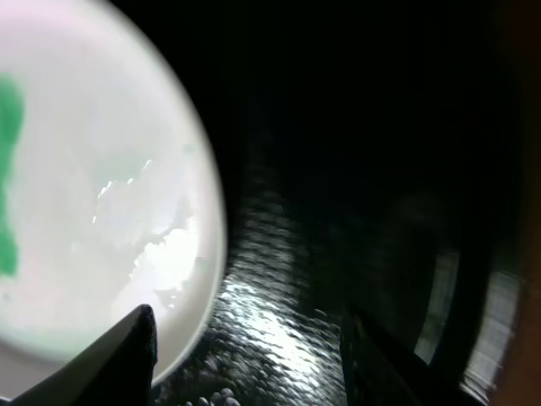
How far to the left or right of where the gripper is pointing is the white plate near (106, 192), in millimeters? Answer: Left: 57 millimeters
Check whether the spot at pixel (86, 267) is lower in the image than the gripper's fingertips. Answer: No
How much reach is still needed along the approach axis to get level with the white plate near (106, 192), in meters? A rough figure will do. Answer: 0.07 meters
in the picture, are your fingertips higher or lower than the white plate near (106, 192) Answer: Lower
